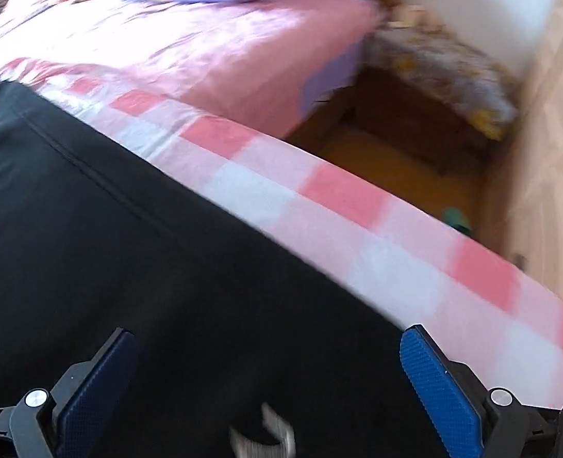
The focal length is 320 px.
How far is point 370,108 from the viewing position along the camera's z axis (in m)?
1.192

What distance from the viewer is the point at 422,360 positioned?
0.296 ft

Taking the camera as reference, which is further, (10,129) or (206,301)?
(10,129)

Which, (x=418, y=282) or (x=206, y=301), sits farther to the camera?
(x=418, y=282)

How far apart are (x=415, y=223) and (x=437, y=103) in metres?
1.049

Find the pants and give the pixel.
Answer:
(113, 286)

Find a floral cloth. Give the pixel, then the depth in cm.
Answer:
[443,55], 91.5 cm

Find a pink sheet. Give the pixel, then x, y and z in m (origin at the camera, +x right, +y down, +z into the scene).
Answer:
[191, 34], at (-0.213, -0.474, 0.648)

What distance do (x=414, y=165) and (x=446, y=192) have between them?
0.577 ft

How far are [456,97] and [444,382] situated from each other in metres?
1.144

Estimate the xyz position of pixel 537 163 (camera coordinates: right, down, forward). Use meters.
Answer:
(0.713, -0.190, 0.658)

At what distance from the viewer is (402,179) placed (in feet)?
3.836

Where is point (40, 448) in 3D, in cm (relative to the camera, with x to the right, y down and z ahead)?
(-4.9, 4.5, 3.9)

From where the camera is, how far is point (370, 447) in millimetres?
119

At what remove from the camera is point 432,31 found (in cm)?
105.1

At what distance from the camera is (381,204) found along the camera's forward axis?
0.721 feet

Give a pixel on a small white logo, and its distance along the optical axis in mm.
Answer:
[263,447], 120 mm

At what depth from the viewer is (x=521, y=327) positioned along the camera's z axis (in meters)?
0.168

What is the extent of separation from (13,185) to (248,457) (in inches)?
11.10

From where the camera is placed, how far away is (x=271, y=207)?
0.708 feet

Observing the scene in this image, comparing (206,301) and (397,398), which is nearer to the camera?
(397,398)
